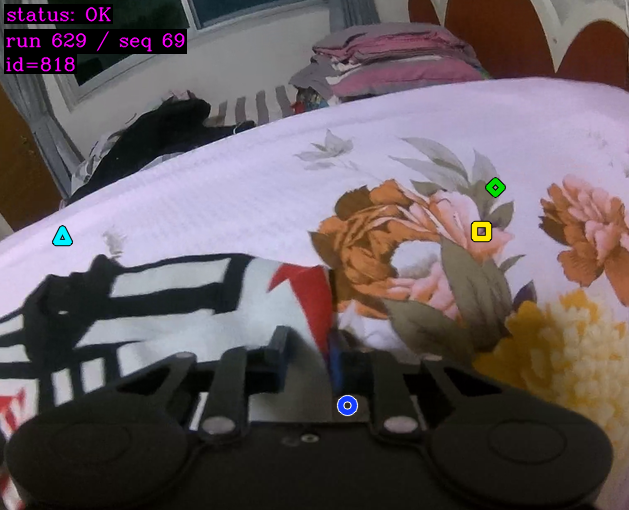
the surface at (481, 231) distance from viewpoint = 18 cm.
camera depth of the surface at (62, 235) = 31 cm.
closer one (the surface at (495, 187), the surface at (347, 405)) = The surface at (347, 405).
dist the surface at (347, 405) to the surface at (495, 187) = 18 cm.
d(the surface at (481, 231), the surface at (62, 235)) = 46 cm.
